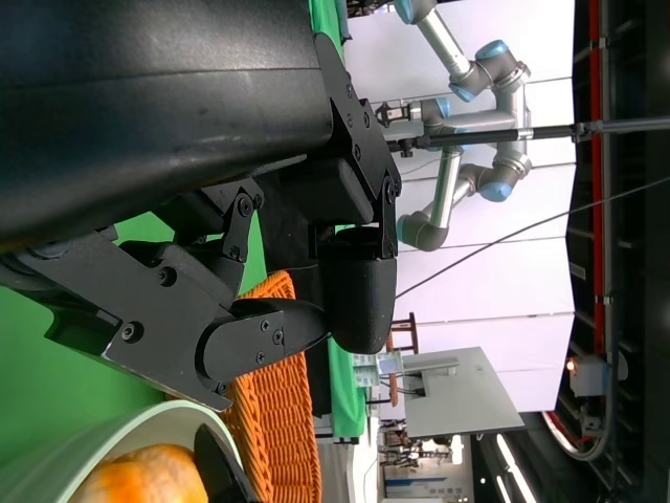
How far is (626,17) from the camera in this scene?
11.142 ft

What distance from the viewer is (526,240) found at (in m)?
2.036

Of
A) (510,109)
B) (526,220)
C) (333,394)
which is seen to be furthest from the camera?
(526,220)

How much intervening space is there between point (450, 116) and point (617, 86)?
315.9 cm

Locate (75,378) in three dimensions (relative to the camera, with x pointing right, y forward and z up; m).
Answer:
(-0.169, 0.257, -0.080)

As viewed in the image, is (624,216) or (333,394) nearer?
(333,394)

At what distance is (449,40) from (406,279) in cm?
114.6

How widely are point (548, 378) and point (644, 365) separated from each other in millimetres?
2124

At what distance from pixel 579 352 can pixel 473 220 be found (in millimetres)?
3289

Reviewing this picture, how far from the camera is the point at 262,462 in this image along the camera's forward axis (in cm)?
31.3

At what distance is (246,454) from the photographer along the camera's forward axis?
30.2 centimetres

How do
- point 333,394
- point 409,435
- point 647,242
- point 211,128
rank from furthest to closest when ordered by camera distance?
point 647,242 > point 409,435 > point 333,394 > point 211,128

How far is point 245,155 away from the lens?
0.085m

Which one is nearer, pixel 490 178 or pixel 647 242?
pixel 490 178

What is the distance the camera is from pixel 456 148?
54.71 inches

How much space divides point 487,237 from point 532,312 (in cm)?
43.1

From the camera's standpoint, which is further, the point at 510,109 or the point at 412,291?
the point at 412,291

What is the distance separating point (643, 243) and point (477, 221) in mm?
2418

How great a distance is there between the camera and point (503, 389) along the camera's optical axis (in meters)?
1.391

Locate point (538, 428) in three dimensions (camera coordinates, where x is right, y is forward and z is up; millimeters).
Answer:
(2486, 5120, -2215)

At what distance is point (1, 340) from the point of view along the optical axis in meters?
0.213

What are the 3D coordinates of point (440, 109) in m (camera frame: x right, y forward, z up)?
(0.337, 1.398, 0.489)

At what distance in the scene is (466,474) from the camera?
16.322ft
